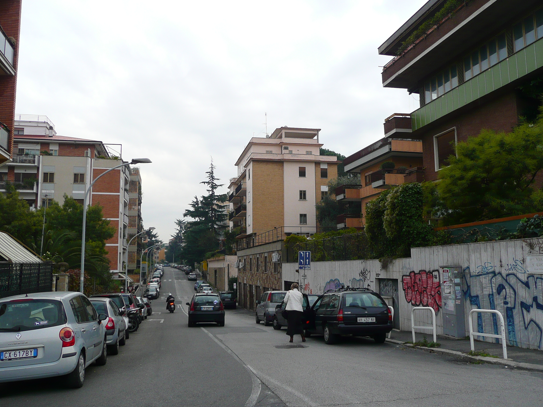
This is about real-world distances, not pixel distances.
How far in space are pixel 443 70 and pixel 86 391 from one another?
22835 mm

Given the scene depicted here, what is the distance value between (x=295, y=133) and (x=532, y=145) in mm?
49985

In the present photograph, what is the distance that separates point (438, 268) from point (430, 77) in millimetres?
14862

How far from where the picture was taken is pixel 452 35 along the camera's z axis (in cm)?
2139

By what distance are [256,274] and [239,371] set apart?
37384 millimetres

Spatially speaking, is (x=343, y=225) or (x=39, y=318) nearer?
(x=39, y=318)

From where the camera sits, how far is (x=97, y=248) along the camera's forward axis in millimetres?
40837

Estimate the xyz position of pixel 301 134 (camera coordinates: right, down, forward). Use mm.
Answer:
(4097, -9422, 63485)

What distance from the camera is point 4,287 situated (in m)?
14.7

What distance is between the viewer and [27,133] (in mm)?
66066

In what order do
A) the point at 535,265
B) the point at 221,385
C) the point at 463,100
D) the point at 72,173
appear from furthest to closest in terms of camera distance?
the point at 72,173 > the point at 463,100 > the point at 535,265 > the point at 221,385

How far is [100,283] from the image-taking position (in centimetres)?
3777

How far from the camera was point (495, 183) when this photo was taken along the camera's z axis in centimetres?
1462

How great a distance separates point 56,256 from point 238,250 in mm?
29816

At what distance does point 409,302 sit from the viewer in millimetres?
15967

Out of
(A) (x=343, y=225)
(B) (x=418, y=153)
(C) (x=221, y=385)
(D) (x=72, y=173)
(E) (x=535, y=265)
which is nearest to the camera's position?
(C) (x=221, y=385)

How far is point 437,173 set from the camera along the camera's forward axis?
2427 centimetres

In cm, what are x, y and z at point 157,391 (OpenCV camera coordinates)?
(-178, 295, 740)

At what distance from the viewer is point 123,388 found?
7.81 metres

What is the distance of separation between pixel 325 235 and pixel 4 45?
65.0ft

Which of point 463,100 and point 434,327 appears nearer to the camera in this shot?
point 434,327

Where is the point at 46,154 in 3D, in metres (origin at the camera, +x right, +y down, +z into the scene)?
(-27.56, -5.98, 58.23)

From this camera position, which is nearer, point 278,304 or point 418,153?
point 278,304
